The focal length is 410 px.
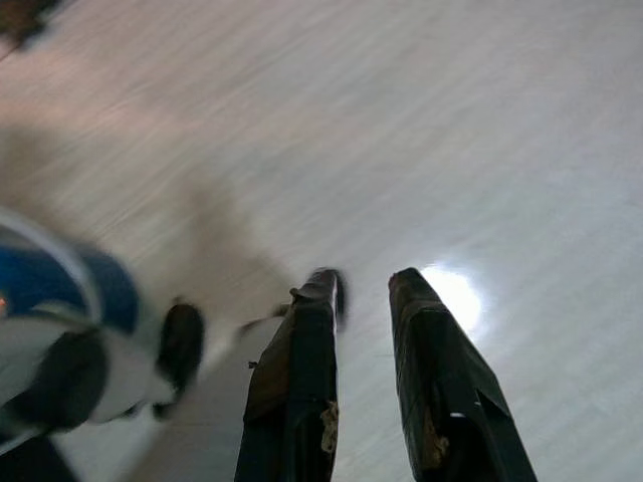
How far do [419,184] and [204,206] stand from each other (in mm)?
351

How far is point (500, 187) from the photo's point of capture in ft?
2.10

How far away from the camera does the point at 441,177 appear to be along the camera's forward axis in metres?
0.65

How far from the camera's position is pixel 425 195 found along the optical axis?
64.6 centimetres

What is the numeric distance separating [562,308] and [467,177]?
248 millimetres

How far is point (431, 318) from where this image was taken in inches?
3.00

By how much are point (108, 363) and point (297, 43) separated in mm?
560

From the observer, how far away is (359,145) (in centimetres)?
66.0

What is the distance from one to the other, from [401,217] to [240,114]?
31.4 cm

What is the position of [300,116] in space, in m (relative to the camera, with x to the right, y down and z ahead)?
(-0.035, -0.198, 0.672)

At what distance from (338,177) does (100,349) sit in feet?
1.36

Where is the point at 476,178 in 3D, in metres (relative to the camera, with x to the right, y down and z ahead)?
(0.243, -0.093, 0.643)

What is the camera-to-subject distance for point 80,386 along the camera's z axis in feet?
1.15

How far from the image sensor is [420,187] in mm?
647

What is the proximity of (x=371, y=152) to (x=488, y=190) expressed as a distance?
0.19 metres

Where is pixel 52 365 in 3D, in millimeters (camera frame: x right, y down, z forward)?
(-223, 106, 336)

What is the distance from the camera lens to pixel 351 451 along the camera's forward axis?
1.947 feet

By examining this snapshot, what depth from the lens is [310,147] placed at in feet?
2.18
